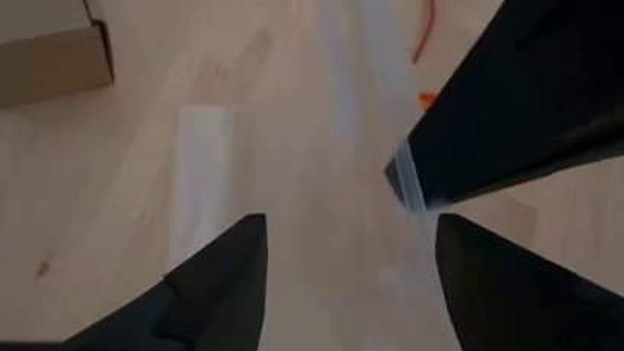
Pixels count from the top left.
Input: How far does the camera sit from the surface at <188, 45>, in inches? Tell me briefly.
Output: Looking through the camera, the surface at <188, 45> is about 10.1 in away.
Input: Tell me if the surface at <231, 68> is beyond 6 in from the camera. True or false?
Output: true
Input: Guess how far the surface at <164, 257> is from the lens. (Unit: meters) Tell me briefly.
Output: The camera is separated from the surface at <164, 257> by 0.222 m.
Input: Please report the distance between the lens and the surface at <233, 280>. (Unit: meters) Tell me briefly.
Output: The surface at <233, 280> appears at a camera distance of 0.077 m.
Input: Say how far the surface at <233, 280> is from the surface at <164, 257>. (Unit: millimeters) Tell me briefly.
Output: The 3D distance between the surface at <233, 280> and the surface at <164, 257> comes to 156 mm.
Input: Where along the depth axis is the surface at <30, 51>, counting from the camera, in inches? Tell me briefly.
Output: The estimated depth of the surface at <30, 51> from the camera is 7.6 in.
